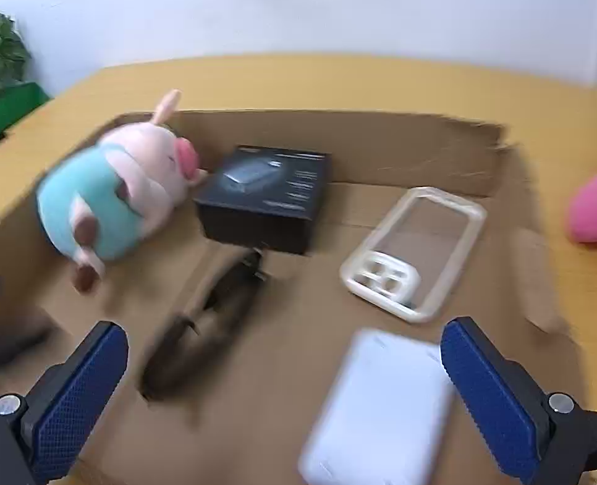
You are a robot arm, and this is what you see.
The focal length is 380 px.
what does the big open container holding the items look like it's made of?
brown cardboard
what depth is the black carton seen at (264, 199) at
30.8 centimeters
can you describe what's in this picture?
a gripper with blue pads reaches over an open box on a wooden-looking table, with a plush pig, a small black box, dark glasses, a clear phone case with a white frame and a white rectangular object inside.
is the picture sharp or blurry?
blurry, especially toward the bottom
